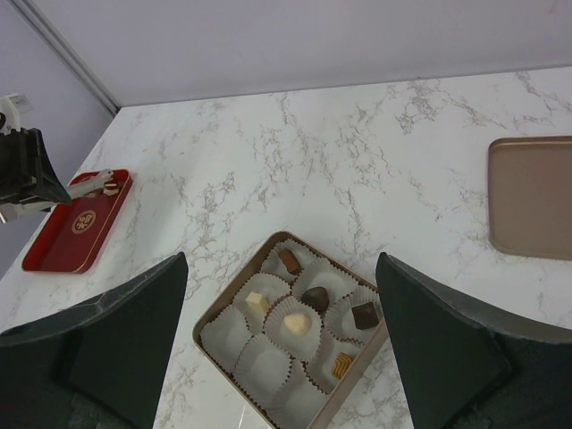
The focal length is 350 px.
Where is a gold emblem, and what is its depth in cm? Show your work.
Pixel: (84, 221)
Opposite edges: (73, 232), (93, 212)
Size in pixels = sqrt((93 - 73)**2 + (232 - 212)**2) = 28 px
Real size ~ 5.5 cm
Distance from the camera = focal length * real size / size in pixels = 350 * 5.5 / 28 = 68.8 cm
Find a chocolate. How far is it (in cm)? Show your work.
Pixel: (366, 319)
Opposite edges: (361, 305), (368, 328)
Size in pixels = sqrt((368 - 361)**2 + (328 - 305)**2) = 24 px
Real size ~ 2.7 cm
Distance from the camera = focal length * real size / size in pixels = 350 * 2.7 / 24 = 39.4 cm
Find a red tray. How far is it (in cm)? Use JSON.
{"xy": [68, 243], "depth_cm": 68.2}
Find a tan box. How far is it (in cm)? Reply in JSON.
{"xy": [326, 413], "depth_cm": 35.3}
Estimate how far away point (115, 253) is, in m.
0.630
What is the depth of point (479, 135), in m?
0.528
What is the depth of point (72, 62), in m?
0.843
